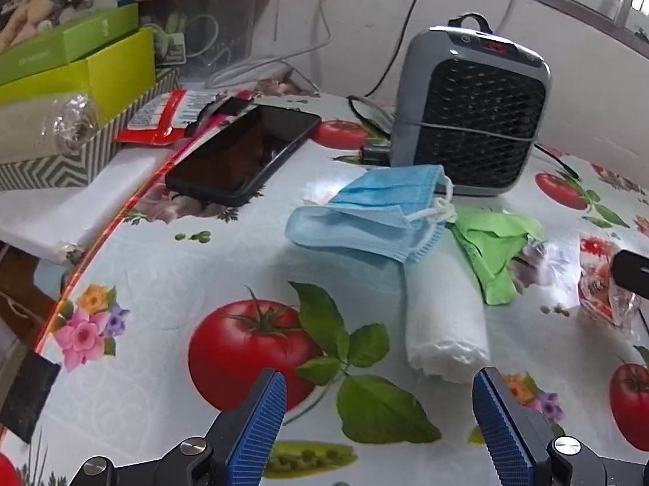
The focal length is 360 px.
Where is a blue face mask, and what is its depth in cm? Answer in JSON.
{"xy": [389, 214], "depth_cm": 17.9}
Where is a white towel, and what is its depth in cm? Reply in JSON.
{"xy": [444, 333], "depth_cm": 16.5}
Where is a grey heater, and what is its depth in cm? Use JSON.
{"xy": [470, 82], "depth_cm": 21.2}
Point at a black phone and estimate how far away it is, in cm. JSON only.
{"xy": [227, 169], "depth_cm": 24.8}
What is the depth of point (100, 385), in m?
0.14
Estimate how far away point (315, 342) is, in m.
0.18
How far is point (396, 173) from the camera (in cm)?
21.5
